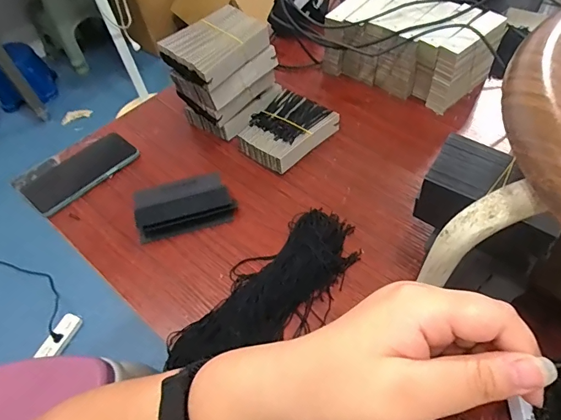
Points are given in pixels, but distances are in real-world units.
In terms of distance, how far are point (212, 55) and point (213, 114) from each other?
0.088 meters

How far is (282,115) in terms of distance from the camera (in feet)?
2.105

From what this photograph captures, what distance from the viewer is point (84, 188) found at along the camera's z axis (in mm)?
633

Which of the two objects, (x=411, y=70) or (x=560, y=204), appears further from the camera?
(x=411, y=70)

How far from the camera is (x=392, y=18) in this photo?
640 mm

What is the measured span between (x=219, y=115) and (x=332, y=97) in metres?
0.222

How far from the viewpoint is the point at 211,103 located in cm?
60.2

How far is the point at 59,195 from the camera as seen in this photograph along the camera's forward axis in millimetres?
623

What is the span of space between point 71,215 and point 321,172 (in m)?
0.361

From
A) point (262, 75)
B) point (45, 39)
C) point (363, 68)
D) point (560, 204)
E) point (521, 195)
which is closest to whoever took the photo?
point (560, 204)

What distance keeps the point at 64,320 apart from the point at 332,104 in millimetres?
1051

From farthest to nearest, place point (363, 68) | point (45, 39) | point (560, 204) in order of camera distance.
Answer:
point (45, 39) → point (363, 68) → point (560, 204)

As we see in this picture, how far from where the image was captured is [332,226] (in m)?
0.521

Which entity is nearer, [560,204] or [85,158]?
[560,204]

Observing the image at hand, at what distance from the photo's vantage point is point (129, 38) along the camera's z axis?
5.354 feet

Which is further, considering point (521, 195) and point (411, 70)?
point (411, 70)

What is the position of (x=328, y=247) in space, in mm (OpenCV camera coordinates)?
(58, 44, 491)

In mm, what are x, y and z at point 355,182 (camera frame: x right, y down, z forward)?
(108, -40, 592)

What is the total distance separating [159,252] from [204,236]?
0.062m

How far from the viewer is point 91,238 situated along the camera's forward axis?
588 mm

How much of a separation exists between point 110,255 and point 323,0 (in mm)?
650

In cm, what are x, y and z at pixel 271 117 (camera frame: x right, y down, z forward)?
(-1.3, -14.2, 63.5)

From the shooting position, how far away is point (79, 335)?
1.274 meters
